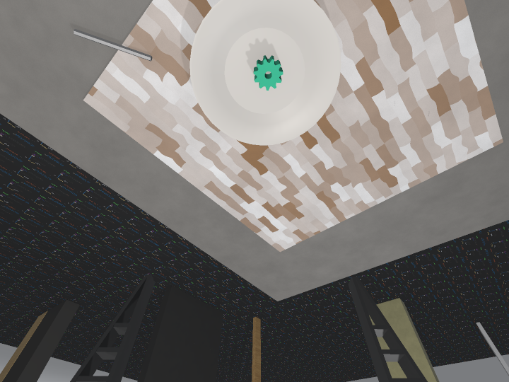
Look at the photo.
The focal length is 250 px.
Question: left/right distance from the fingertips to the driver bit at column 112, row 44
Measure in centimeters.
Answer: 15.8 cm left.

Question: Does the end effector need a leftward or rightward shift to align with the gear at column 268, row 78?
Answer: Right.

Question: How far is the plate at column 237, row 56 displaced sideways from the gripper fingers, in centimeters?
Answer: 1.8 cm left.

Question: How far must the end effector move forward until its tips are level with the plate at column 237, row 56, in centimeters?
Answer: 24.9 cm.

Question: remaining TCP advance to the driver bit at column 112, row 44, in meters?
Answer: 0.250 m.

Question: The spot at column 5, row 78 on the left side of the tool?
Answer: Yes.

